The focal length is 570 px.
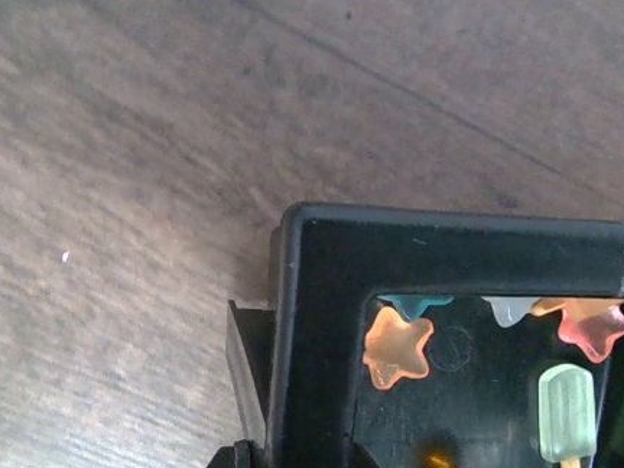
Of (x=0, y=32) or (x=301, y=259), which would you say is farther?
(x=0, y=32)

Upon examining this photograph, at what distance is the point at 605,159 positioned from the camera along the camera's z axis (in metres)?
0.171

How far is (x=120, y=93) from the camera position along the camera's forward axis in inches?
5.57

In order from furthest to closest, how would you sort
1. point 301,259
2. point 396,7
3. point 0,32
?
1. point 396,7
2. point 0,32
3. point 301,259

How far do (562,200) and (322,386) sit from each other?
0.130m

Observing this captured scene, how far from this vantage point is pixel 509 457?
0.158 metres

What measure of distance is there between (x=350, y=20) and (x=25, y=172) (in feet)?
0.301

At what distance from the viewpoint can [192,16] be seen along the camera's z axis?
0.144m

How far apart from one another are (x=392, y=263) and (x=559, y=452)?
128mm

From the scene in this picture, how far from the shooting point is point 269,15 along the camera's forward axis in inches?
5.85

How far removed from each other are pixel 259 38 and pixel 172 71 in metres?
0.024

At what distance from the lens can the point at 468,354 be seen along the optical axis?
153mm

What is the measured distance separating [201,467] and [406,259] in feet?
0.368

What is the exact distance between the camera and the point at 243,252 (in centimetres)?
15.0

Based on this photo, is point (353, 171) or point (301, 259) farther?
point (353, 171)

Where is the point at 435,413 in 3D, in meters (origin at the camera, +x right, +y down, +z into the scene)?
(0.034, 0.049, 0.152)

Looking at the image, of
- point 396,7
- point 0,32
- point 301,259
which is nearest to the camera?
point 301,259

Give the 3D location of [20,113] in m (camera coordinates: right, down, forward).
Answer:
(-0.071, -0.029, 0.137)

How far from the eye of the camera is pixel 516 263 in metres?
0.068

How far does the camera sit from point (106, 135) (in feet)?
0.464

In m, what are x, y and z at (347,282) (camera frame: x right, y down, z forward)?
(0.004, 0.005, 0.063)

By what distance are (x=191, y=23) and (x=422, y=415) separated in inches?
4.67
